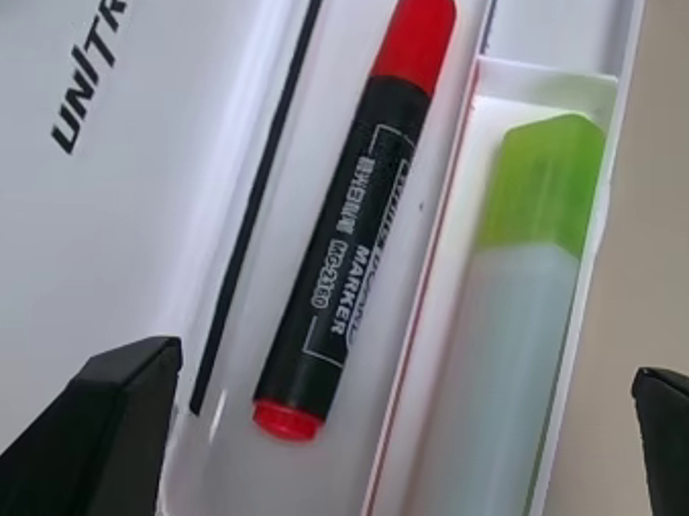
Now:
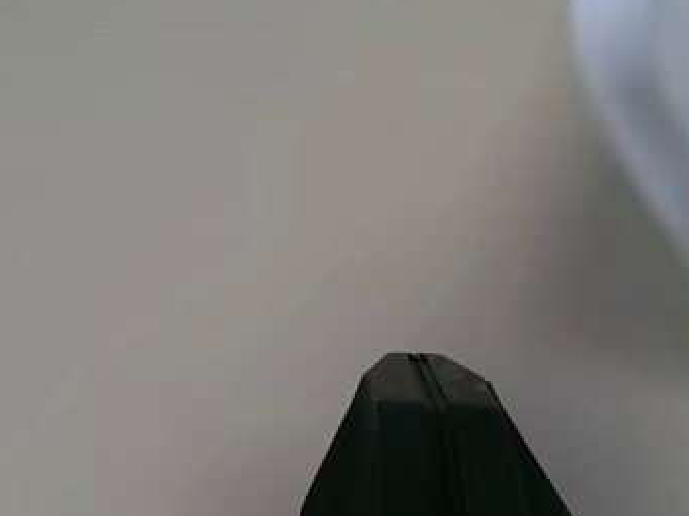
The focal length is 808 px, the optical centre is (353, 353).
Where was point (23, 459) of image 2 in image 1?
out of view
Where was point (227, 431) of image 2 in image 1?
out of view
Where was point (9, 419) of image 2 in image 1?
out of view
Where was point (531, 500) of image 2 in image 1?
on the gripper
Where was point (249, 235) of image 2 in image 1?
out of view
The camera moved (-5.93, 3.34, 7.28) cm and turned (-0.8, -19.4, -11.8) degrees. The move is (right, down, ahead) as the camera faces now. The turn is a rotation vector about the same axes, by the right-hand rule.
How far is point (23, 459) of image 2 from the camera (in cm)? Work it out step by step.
Same point in image 1: out of view, so can't triangulate
Estimated depth: about 18.5 cm
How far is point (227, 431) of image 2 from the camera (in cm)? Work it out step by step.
Same point in image 1: out of view, so can't triangulate
Estimated depth: about 16.6 cm
